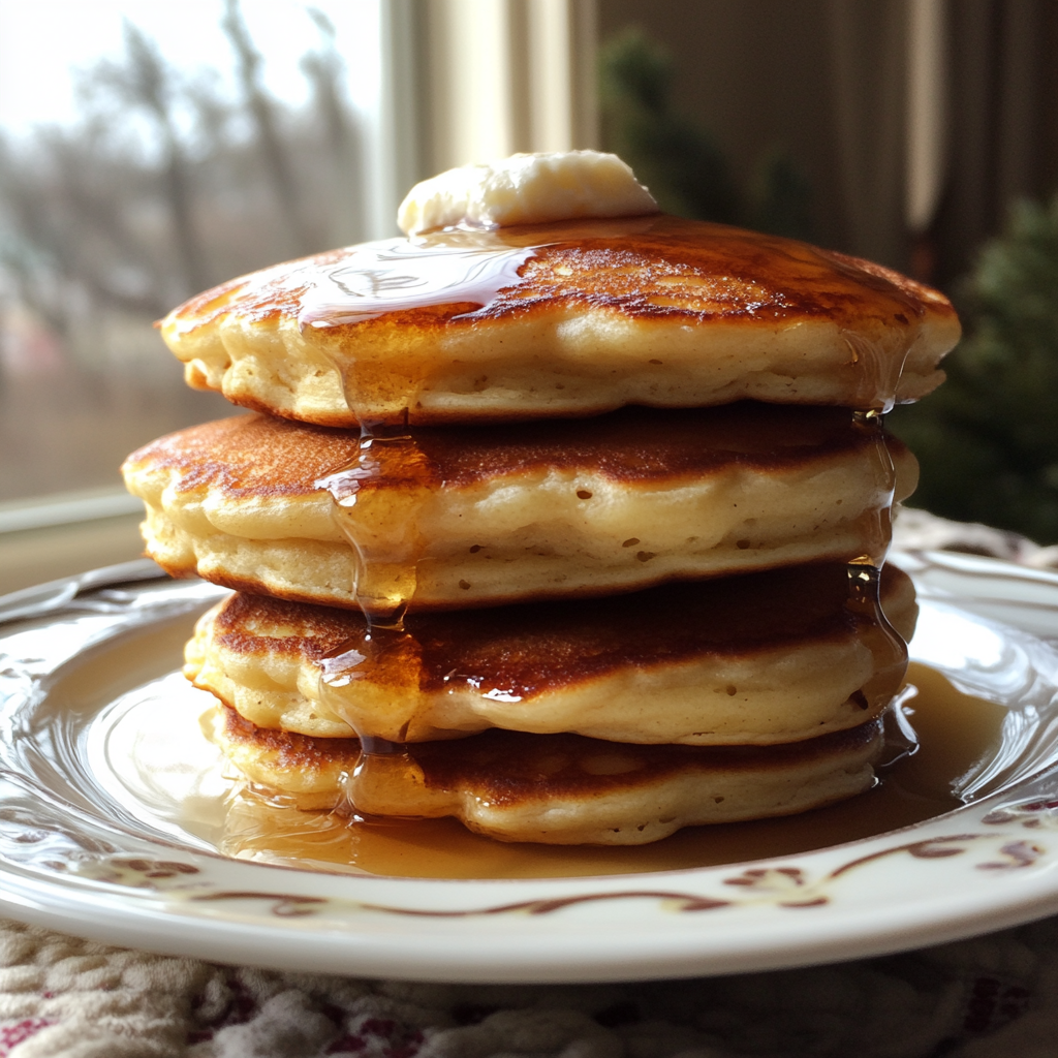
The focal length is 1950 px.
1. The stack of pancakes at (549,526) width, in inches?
Roughly 4.1 in
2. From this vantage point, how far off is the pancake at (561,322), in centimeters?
Roughly 26.2 cm
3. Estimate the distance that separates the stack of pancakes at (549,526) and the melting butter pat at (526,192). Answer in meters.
Roughly 0.064 m
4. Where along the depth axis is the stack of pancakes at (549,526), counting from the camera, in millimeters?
Roughly 262 mm
